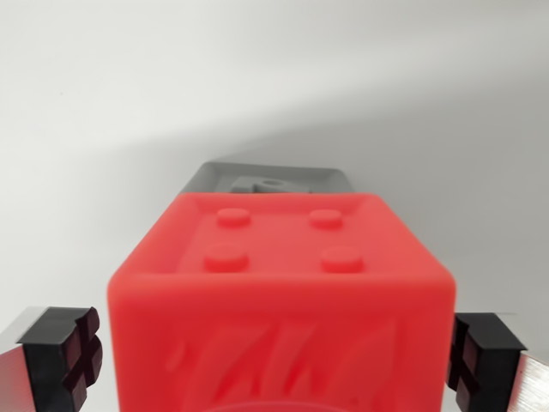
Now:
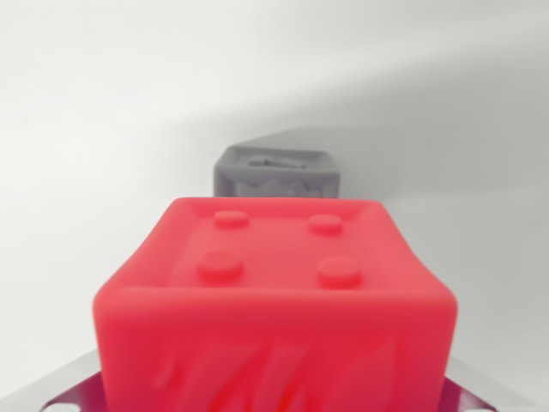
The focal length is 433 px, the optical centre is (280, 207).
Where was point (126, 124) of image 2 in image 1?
[62, 132]
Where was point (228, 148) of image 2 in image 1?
[204, 165]
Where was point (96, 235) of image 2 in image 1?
[28, 281]
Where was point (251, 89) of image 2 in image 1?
[236, 83]
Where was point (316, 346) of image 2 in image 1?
moved
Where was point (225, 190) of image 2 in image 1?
hidden
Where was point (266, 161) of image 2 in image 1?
[255, 187]
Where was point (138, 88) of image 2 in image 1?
[77, 82]
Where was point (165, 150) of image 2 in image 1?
[117, 168]
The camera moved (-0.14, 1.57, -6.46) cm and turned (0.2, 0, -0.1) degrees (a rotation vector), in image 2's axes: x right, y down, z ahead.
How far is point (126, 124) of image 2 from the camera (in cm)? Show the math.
Match in image 1: (62, 132)
Lens distortion: small
Without the rotation = (62, 132) rotated by (-0.2, 0, 0.1) degrees = (62, 133)
Shift in x = 62 − 126 = -64 px
Pixels from centre = 62 − 280 = -218 px
Depth = (focal length × move right − pixels from centre × move ahead) / shift = (433 × (-0.14) − (-218) × (-6.46)) / (-64) = (-60.62 − 1408.28) / (-64) = -1468.9 / (-64) = 23.0 cm
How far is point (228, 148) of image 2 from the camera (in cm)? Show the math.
Match in image 1: (204, 165)
Lens distortion: small
Without the rotation = (204, 165) rotated by (-0.2, 0, 0.1) degrees = (204, 166)
Shift in x = 204 − 228 = -24 px
Pixels from centre = 204 − 280 = -76 px
Depth = (focal length × move right − pixels from centre × move ahead) / shift = (433 × (-0.14) − (-76) × (-6.46)) / (-24) = (-60.62 − 490.96) / (-24) = -551.58 / (-24) = 23.0 cm
